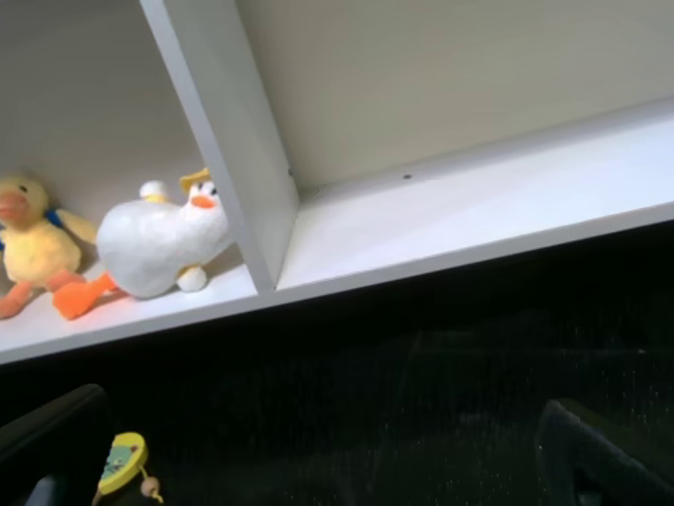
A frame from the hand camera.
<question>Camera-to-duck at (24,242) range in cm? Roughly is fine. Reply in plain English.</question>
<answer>It's 42 centimetres away.</answer>
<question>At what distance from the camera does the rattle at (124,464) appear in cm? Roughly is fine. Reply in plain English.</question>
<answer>About 32 centimetres from the camera.</answer>
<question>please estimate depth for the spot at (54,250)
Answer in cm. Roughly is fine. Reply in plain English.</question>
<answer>Maybe 43 centimetres.</answer>
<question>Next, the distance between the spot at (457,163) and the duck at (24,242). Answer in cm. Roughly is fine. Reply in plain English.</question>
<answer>Straight line: 41 centimetres.</answer>
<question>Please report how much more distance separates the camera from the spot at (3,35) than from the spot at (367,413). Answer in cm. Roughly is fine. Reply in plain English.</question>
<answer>My estimate is 7 centimetres.</answer>
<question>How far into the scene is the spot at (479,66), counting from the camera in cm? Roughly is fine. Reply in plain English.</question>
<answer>44 centimetres, roughly.</answer>
